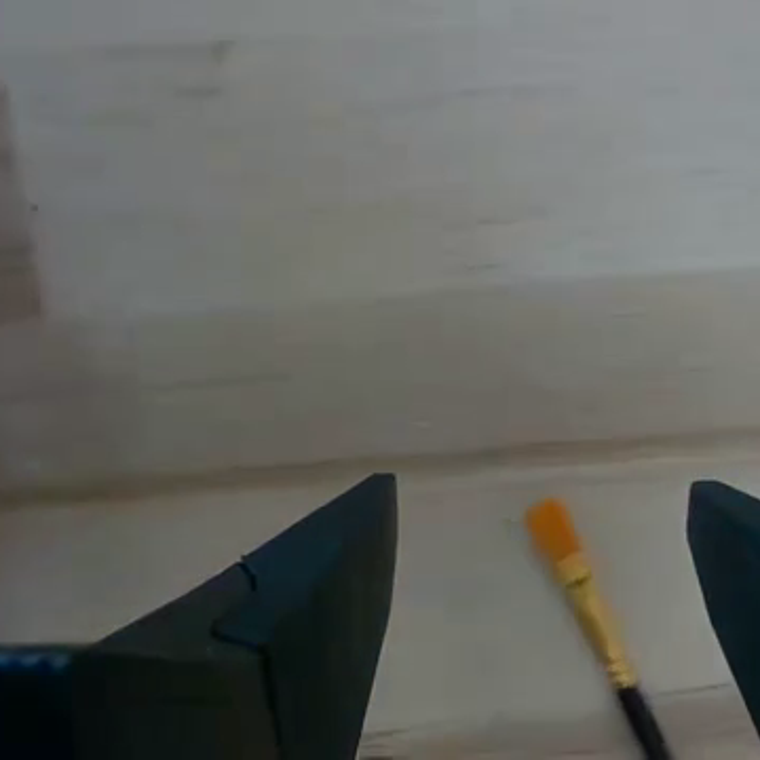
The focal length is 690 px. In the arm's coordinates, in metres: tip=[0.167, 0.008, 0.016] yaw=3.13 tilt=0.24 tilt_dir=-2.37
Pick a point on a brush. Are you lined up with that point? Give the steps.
Brush: at (549, 518)
Going straight down, the gripper lands at: (518, 468)
Offset right in the image ≈ 0.006 m
Offset up in the image ≈ -0.010 m
Image right, in the arm's axes = (cos(yaw), sin(yaw)) = (cos(3.13), sin(3.13)) = (-1.000, 0.012)
Image up, in the arm's axes = (-sin(yaw), cos(yaw)) = (-0.012, -1.000)
Move = offset right × image right + offset up × image up = 0.006 × (-1.000, 0.012) + (-0.010) × (-0.012, -1.000) = (-0.006, 0.010) m
Target = tip + move = (0.167, 0.008) + (-0.006, 0.010) = (0.161, 0.018) m
Distance to move = √((-0.006)² + 0.010²) = 0.012 m
Lined up (within 0.02 m)? 0.012 < 0.02, so yes
